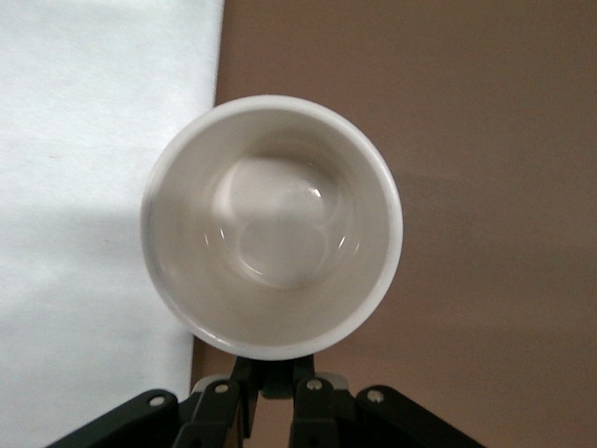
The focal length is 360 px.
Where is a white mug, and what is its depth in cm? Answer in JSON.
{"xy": [272, 212], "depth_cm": 19.5}
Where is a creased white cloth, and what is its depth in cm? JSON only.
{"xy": [104, 78], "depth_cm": 23.0}
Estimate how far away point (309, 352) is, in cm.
12.8
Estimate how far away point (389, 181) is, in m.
0.130
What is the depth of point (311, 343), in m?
0.129
